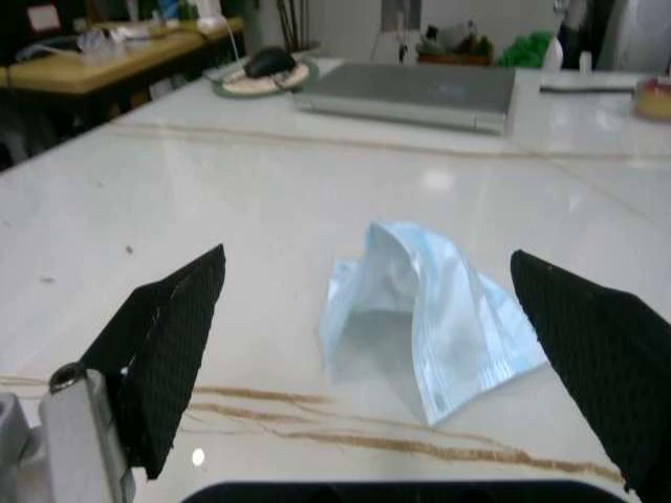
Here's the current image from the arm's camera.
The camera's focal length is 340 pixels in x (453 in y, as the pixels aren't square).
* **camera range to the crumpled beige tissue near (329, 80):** not in frame
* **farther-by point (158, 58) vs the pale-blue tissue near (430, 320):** 96.4 cm
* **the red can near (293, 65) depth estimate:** not visible
